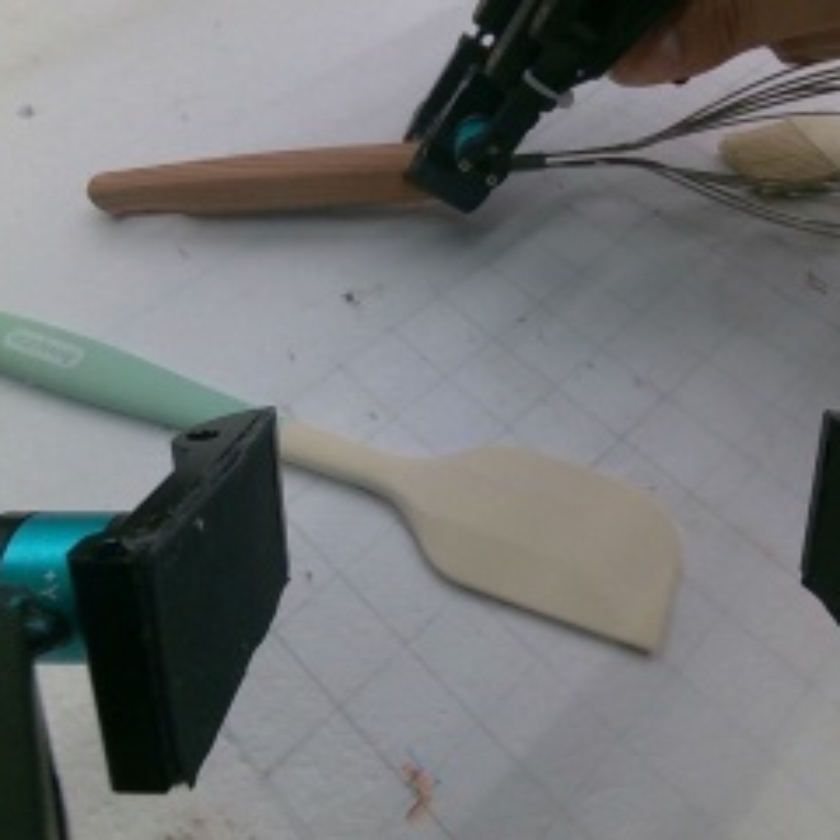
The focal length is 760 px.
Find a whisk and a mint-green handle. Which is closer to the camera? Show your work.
Whisk: at (344, 176), depth ≈ 23.1 cm
Mint-green handle: at (57, 358), depth ≈ 20.7 cm
Depths: 20.7 < 23.1
Answer: mint-green handle
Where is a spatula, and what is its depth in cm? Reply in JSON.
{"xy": [551, 537], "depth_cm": 18.7}
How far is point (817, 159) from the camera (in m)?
0.26
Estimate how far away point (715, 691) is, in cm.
16.9
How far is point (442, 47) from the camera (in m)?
0.30
